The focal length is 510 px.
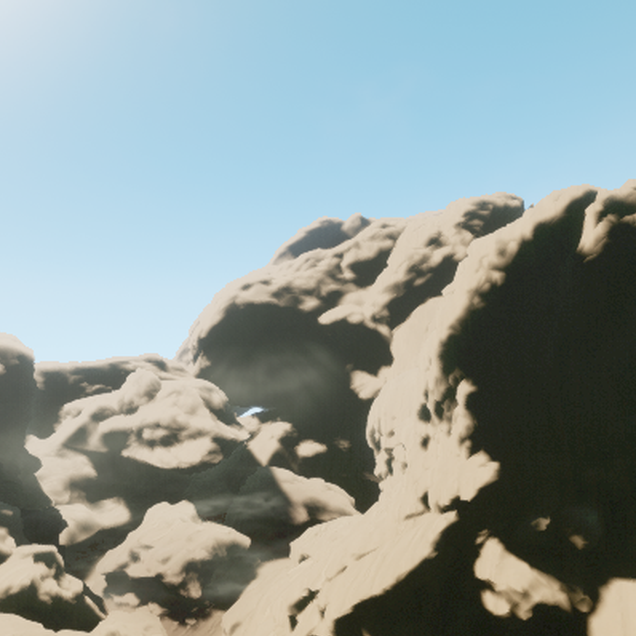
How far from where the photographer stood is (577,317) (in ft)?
116

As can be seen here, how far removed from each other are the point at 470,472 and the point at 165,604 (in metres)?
41.8

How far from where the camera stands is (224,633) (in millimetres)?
51014

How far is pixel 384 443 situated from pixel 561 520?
2642cm

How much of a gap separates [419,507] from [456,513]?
15.6ft

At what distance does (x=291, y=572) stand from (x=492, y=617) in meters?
27.9

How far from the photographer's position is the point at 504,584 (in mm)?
32196

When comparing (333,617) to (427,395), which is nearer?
(333,617)

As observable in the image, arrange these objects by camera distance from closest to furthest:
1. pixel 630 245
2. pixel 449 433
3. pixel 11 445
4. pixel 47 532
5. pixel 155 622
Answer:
pixel 630 245, pixel 449 433, pixel 155 622, pixel 47 532, pixel 11 445

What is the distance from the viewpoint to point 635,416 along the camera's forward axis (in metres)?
38.7

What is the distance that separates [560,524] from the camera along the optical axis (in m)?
34.5

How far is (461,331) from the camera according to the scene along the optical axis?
3911cm

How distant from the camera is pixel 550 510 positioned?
35511 mm

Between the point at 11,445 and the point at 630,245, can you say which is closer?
the point at 630,245

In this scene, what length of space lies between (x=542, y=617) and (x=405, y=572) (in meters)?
7.80

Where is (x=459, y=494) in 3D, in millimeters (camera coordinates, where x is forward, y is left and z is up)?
(36893, -9515, -12298)

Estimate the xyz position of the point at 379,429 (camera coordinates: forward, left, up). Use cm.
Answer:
(6344, -704, -1357)

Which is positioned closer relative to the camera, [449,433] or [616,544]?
[616,544]

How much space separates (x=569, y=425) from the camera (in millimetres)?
38807

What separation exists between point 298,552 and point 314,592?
1820 centimetres

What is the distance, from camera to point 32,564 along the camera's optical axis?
153 feet

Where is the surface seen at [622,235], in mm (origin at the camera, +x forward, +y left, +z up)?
(34885, -18741, 5112)

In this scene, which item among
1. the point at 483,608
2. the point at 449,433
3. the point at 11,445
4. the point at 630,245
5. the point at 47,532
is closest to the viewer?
the point at 483,608
